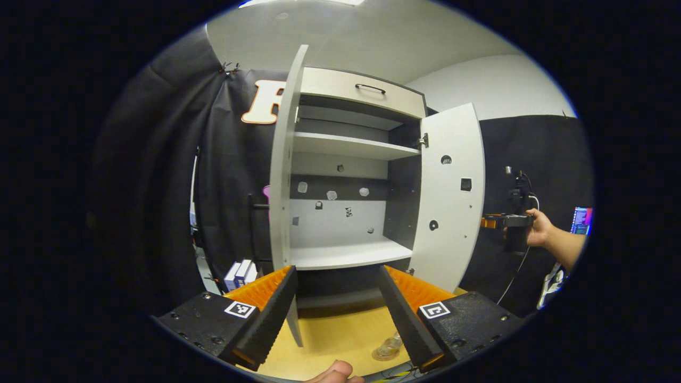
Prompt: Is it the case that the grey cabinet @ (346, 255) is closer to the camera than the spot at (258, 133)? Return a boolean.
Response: true

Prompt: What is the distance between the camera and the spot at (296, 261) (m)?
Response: approximately 0.486 m

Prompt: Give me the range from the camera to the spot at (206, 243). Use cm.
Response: approximately 59.5 cm

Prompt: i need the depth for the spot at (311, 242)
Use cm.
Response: approximately 69.2 cm

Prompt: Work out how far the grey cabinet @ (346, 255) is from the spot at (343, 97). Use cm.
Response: approximately 60.9 cm

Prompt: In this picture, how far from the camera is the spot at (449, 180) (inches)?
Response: approximately 17.3 in

